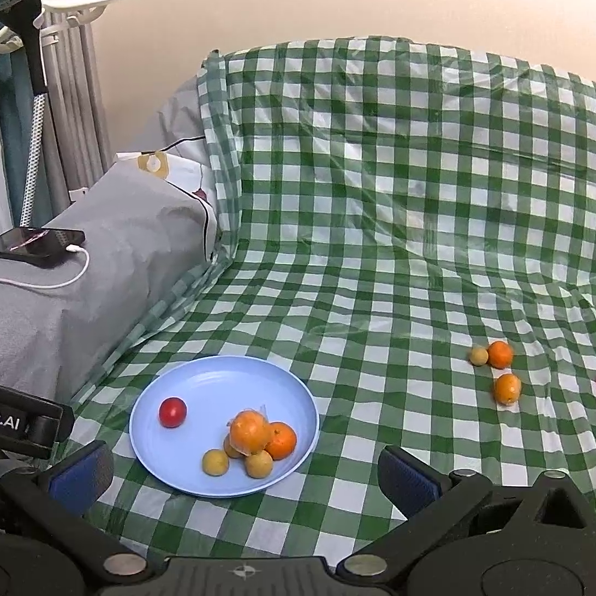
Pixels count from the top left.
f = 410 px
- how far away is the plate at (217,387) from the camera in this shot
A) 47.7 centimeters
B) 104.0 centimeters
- A
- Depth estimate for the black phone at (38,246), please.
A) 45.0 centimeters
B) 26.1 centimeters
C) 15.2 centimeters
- A
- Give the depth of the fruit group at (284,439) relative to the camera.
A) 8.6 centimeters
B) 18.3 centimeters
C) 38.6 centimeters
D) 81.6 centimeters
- C
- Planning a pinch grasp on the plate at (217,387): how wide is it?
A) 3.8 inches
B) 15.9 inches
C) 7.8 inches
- C
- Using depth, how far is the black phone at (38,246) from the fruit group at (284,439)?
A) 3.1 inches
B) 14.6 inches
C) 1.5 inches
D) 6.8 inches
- B
